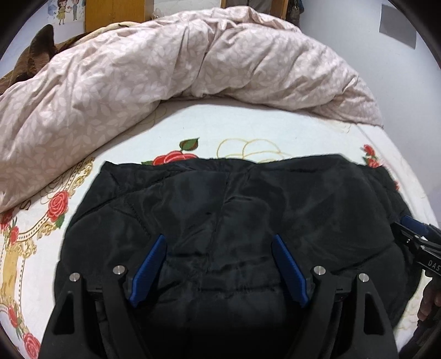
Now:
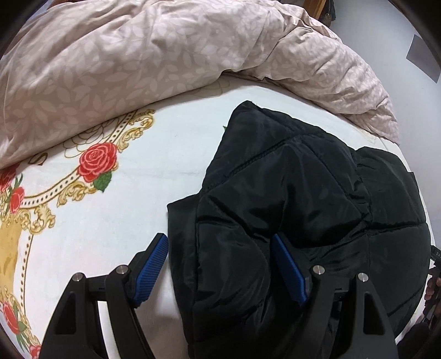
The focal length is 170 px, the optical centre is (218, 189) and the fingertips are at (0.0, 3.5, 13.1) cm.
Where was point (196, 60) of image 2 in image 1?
[113, 108]
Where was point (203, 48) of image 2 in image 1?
[116, 95]
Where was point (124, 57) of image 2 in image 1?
[57, 127]
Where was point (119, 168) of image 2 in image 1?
[68, 211]
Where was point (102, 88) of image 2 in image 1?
[51, 152]
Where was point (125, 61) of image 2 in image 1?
[58, 130]
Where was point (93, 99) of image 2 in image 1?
[48, 161]
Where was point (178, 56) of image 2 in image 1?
[97, 111]
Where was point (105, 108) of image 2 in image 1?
[59, 164]
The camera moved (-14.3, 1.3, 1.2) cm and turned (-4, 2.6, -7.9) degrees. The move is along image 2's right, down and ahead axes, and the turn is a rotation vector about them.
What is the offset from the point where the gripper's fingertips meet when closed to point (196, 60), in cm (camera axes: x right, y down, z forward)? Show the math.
In image 1: (113, 108)
Lens distortion: too large to triangulate
Estimated depth ~ 20.8 cm
Right of the camera ~ -3.4 cm
Down from the camera ~ -20.2 cm
From the fingertips = (right, down, depth) - fingertips = (-3.4, -20.2, 20.8) - (0.0, 3.5, 13.1) = (-3.4, -23.7, 7.7) cm
Would closing now pinch that exact spot? no
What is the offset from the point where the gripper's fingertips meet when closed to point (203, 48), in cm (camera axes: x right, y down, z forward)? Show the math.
In image 1: (116, 95)
Lens distortion: too large to triangulate
Estimated depth ~ 19.7 cm
Right of the camera ~ -2.3 cm
Down from the camera ~ -22.0 cm
From the fingertips = (right, down, depth) - fingertips = (-2.3, -22.0, 19.7) - (0.0, 3.5, 13.1) = (-2.3, -25.5, 6.6) cm
Would closing now pinch that exact spot? no
